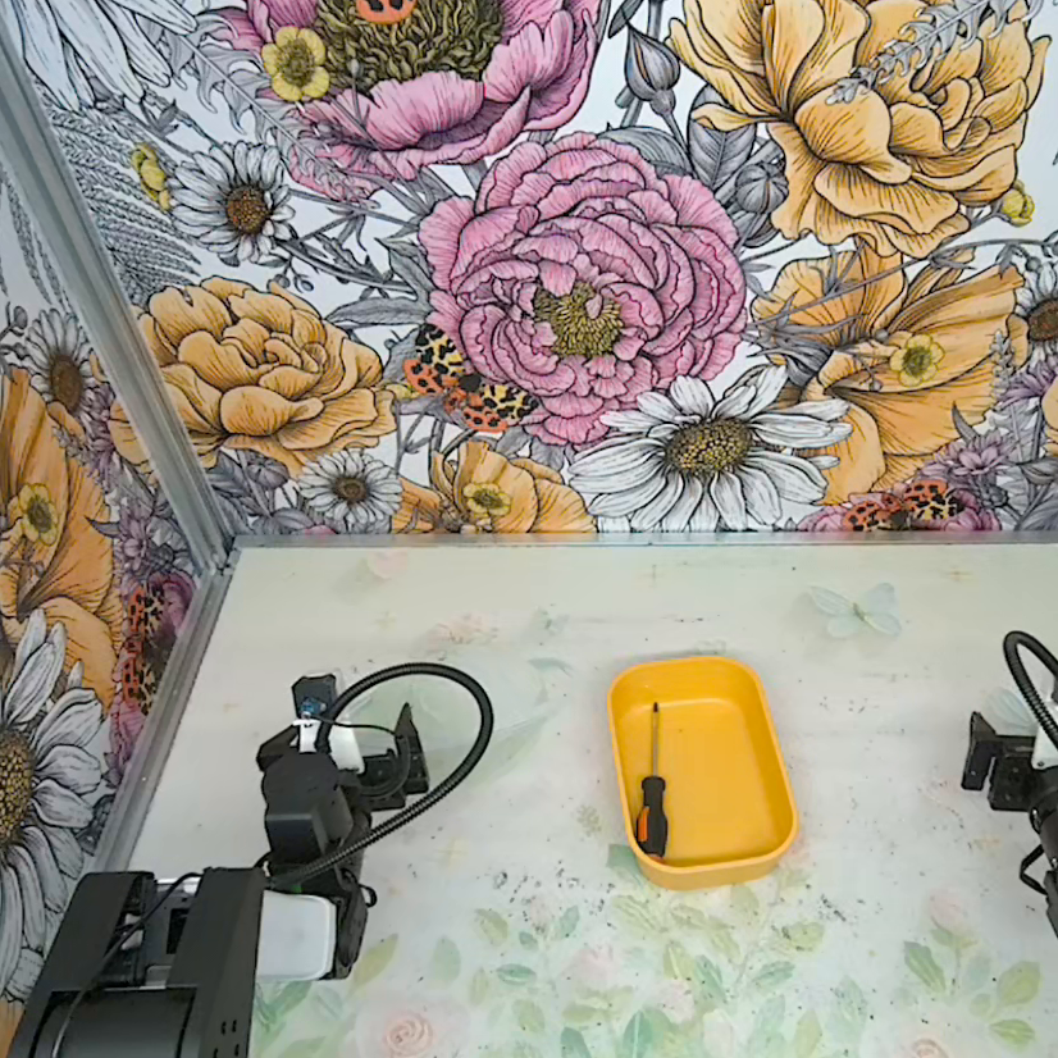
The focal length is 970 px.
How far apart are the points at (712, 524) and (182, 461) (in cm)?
65.0
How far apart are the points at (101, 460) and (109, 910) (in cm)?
68.2
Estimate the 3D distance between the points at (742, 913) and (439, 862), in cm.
30.1
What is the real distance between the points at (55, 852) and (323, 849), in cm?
39.2
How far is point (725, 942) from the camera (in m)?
0.905
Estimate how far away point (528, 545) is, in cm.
126.1
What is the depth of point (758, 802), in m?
0.998
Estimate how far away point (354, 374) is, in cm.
109.2
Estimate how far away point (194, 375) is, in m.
1.091
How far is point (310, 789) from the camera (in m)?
0.724
